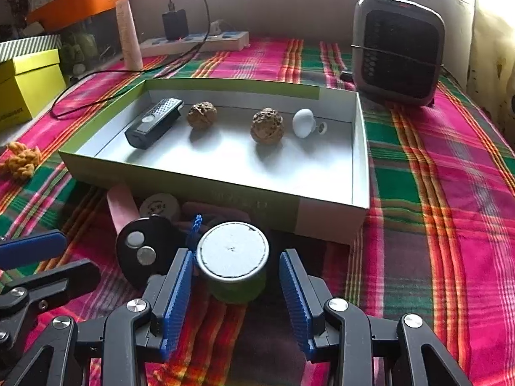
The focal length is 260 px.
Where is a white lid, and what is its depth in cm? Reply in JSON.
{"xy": [232, 253], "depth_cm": 11.8}
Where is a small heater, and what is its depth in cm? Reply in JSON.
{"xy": [398, 36], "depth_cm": 21.1}
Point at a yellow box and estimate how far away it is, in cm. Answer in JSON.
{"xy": [36, 84], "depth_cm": 36.0}
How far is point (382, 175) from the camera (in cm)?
18.5
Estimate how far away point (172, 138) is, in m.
0.24
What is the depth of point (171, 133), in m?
0.25
